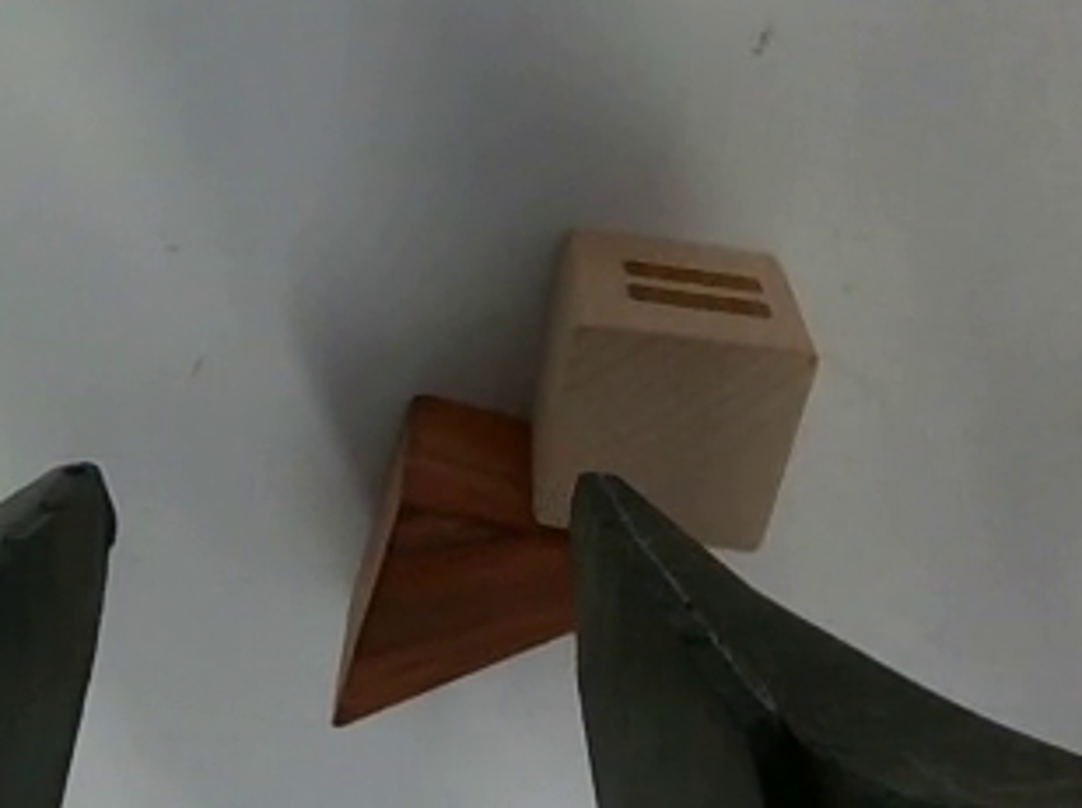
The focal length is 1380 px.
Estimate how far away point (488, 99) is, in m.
0.18
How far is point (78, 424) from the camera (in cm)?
21.5
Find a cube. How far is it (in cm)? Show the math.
Location: (677, 365)
Opposite edges: (543, 372), (800, 408)
Span in the image = sqrt((800 - 543)^2 + (408 - 372)^2) = 260 px
Real span ≈ 3.2 cm
Depth = focal length * real span / span in the image = 1380 * 3.2 / 260 = 17.0 cm
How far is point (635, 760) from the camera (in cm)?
10.8
